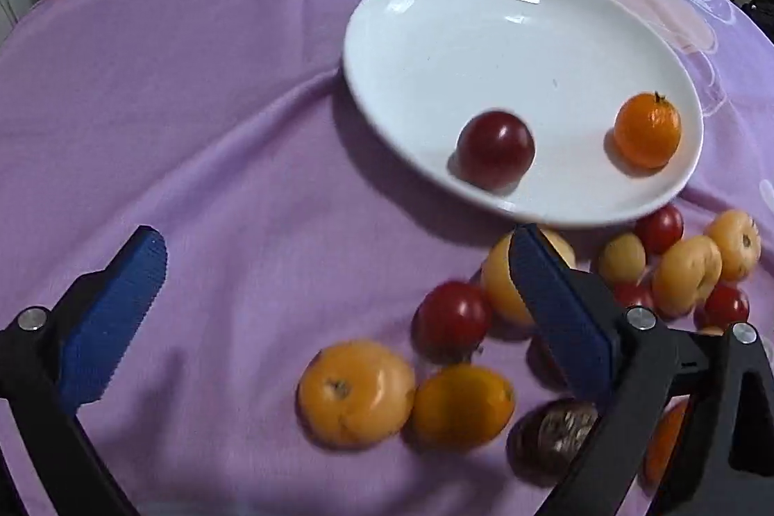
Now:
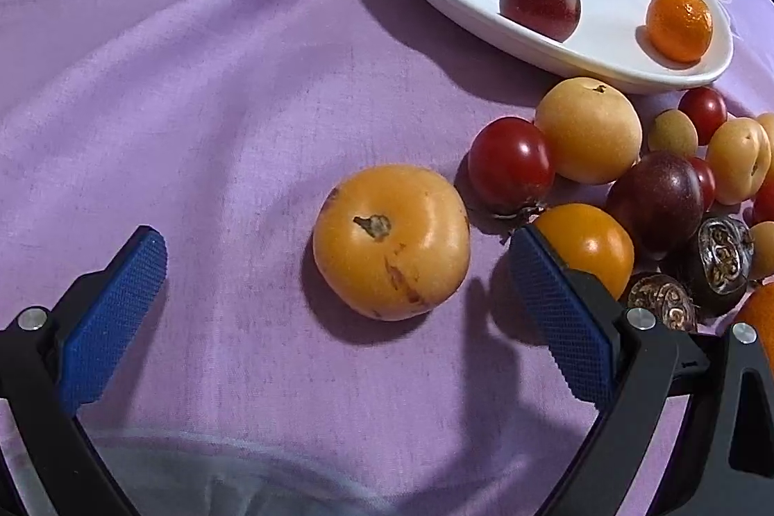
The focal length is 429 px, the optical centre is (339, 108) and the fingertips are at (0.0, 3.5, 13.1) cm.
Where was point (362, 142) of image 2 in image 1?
[337, 295]
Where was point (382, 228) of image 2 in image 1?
[344, 391]
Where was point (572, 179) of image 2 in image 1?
[509, 323]
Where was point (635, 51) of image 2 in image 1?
[596, 170]
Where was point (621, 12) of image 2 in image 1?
[591, 115]
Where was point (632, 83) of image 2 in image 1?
[581, 225]
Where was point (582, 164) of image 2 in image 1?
[516, 314]
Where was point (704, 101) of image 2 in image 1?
[660, 218]
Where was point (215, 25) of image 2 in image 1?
[210, 185]
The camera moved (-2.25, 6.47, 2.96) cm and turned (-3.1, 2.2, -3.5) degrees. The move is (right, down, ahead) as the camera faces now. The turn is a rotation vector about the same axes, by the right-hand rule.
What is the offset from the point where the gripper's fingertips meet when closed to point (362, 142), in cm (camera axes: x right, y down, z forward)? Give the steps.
Same point in image 1: (337, 295)
Lens distortion: too large to triangulate
Depth: about 16.4 cm
Right of the camera = (x - centre x) * depth / focal length = (362 - 339) * 16.4 / 429 = 0.9 cm
Down from the camera = (y - centre y) * depth / focal length = (142 - 108) * 16.4 / 429 = 1.3 cm
Offset = (right, down, depth) - fingertips = (0.9, 1.3, 16.4) - (0.0, 3.5, 13.1) = (0.9, -2.2, 3.3) cm
Between the fingers? no
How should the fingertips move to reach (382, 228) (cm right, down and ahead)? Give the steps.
Same point in image 1: (344, 391)
Lens distortion: too large to triangulate
Depth: about 10.7 cm
Right of the camera = (x - centre x) * depth / focal length = (382 - 339) * 10.7 / 429 = 1.1 cm
Down from the camera = (y - centre y) * depth / focal length = (228 - 108) * 10.7 / 429 = 3.0 cm
Offset = (right, down, depth) - fingertips = (1.1, 3.0, 10.7) - (0.0, 3.5, 13.1) = (1.1, -0.5, -2.4) cm
Between the fingers? maybe
